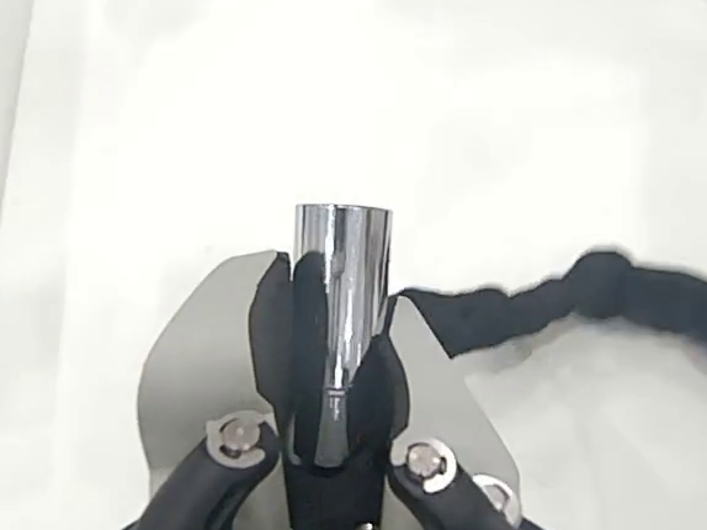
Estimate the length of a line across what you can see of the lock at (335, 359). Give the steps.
True span ≈ 5.3 cm
Edge pixels: (329, 467), (344, 205)
Span in pixels = √((344 − 329)² + (467 − 205)²) = 262 px
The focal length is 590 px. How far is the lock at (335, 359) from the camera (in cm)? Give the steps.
Distance from the camera = focal length × true span / span in pixels = 590 × 5.3 / 262 = 11.9 cm
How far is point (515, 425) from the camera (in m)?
0.206
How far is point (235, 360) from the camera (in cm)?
10.0
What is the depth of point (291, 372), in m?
0.118
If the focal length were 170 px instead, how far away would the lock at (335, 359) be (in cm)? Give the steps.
Distance from the camera = focal length × true span / span in pixels = 170 × 5.3 / 262 = 3.4 cm
